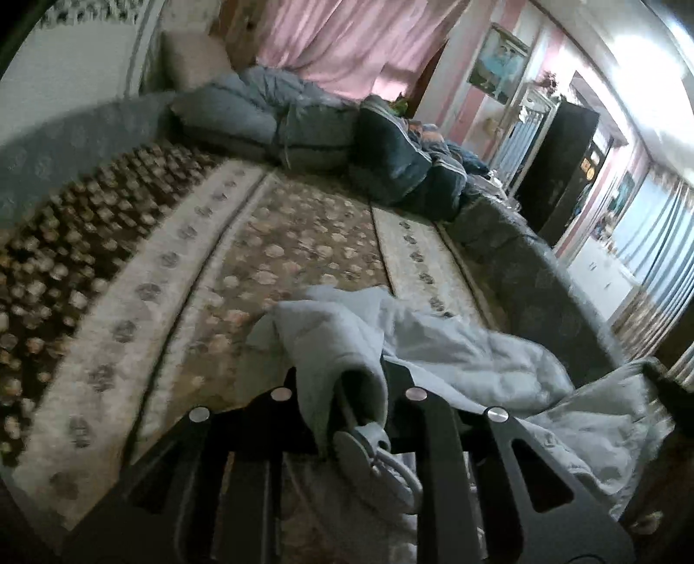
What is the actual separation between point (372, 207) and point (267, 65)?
4.712 feet

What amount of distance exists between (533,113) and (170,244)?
256.2cm

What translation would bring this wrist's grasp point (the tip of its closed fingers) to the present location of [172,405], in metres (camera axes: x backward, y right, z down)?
(-0.135, -0.226, 0.130)

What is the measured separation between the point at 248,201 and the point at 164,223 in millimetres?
265

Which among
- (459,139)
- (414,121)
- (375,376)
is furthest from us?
(459,139)

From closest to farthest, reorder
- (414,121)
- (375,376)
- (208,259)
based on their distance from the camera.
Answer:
(375,376) < (208,259) < (414,121)

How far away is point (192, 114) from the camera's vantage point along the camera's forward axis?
84.7cm

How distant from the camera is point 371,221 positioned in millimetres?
883

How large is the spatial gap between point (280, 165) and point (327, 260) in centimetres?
62.2

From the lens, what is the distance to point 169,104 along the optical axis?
85.0 cm

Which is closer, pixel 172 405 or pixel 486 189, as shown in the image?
pixel 172 405

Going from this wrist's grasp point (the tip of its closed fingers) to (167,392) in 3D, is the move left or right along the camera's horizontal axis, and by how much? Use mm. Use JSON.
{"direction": "left", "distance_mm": 238}

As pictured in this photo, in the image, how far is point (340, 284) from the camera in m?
0.575

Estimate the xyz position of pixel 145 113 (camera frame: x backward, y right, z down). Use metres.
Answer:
(-0.721, -0.842, -0.691)

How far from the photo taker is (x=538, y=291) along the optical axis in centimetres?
58.5

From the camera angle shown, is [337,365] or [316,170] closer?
[337,365]

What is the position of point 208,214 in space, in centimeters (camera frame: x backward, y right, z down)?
(-60.8, -35.2, -16.2)

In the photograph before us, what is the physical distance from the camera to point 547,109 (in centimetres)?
144.1

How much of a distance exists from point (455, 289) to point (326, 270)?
38.2 cm

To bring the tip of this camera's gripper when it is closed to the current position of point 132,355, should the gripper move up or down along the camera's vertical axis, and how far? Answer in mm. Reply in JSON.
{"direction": "down", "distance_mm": 78}

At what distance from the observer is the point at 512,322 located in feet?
2.013

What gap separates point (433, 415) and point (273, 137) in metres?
1.115

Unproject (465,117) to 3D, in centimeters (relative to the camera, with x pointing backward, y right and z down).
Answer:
(-165.5, 92.3, -124.9)

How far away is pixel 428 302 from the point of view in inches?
24.93

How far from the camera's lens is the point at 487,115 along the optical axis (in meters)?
1.618

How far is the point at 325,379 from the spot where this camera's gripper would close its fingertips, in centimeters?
5.8

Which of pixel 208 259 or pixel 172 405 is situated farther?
pixel 208 259
